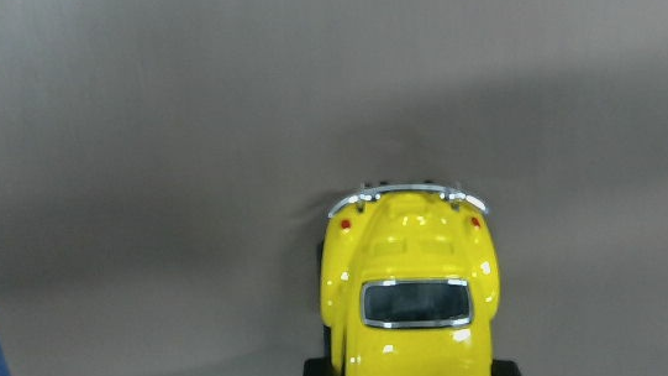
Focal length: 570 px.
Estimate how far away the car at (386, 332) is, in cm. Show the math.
Physical size ~ 4.0 cm
Edge pixels: (329, 333), (491, 332)
Apparent size = sqrt((491 - 329)**2 + (333 - 332)**2) = 162 px
Distance = focal length * physical size / apparent size = 570 * 4.0 / 162 = 14.1 cm
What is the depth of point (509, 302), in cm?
17.1
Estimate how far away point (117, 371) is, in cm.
16.9
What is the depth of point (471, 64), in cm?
15.4
